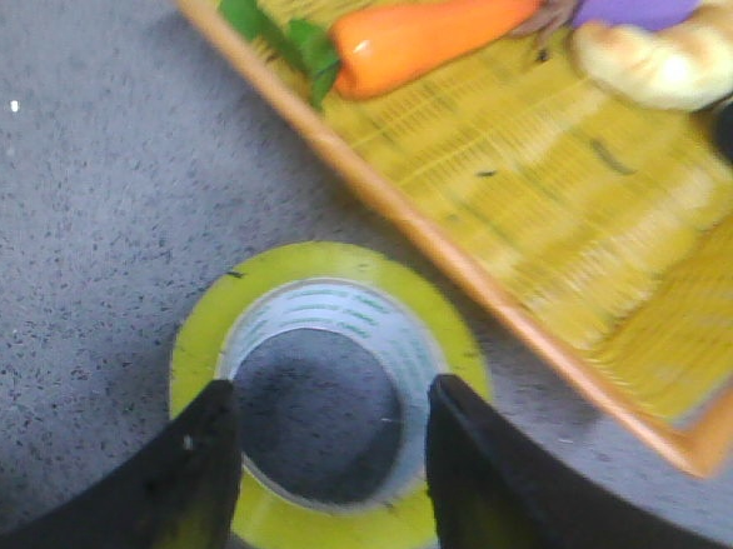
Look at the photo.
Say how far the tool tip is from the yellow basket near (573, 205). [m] approx. 0.241 m
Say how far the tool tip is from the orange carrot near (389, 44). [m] approx. 0.224 m
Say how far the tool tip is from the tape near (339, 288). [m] approx. 0.126 m
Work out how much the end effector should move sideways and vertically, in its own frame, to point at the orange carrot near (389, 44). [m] right: 0.029 m and up: 0.072 m
